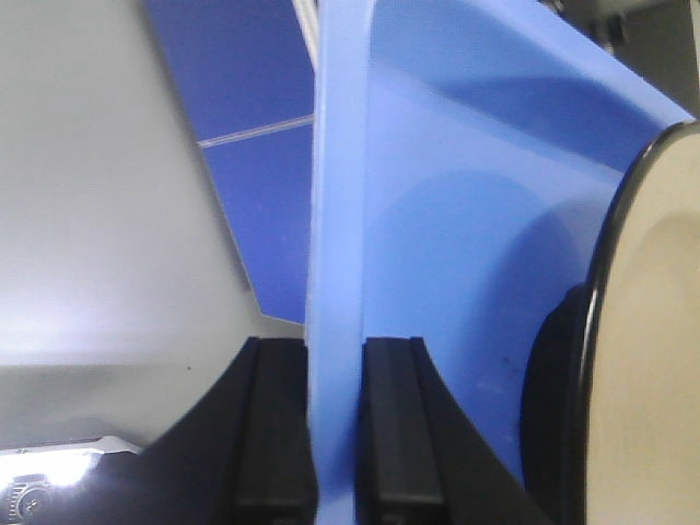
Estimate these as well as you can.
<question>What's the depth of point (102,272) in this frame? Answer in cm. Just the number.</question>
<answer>102.6</answer>
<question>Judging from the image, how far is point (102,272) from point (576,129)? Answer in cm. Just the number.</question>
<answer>97.7</answer>
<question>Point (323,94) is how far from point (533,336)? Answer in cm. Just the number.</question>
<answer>14.0</answer>
